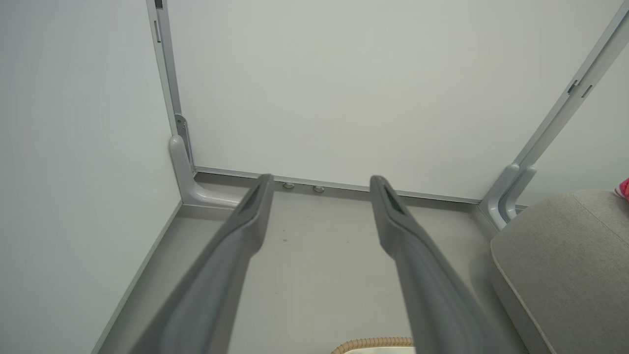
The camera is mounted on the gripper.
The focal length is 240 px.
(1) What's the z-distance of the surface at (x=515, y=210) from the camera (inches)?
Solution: About 33.3 inches
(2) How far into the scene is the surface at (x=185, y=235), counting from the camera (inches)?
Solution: About 24.0 inches
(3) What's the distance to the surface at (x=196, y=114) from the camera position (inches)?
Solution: About 23.8 inches
